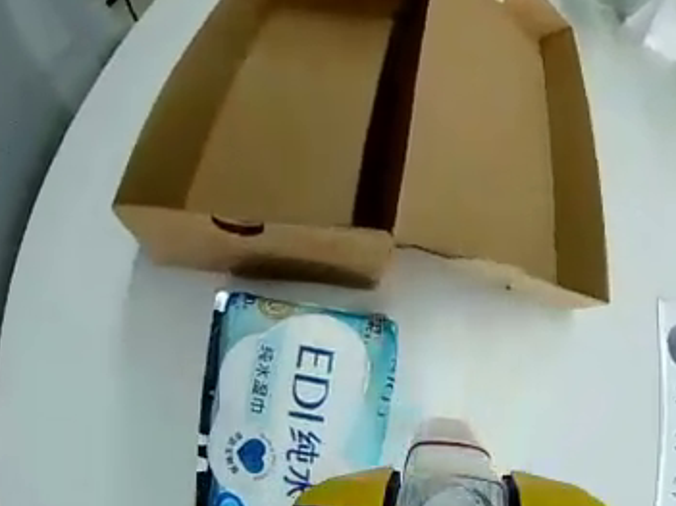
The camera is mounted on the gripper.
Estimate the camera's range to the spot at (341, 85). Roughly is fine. About 33 centimeters from the camera.
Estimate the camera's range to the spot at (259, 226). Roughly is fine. About 19 centimeters from the camera.
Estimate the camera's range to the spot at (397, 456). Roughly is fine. About 23 centimeters from the camera.
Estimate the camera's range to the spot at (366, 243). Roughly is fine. About 19 centimeters from the camera.
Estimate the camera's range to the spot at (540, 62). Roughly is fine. About 34 centimeters from the camera.
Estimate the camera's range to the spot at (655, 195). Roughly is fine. About 31 centimeters from the camera.
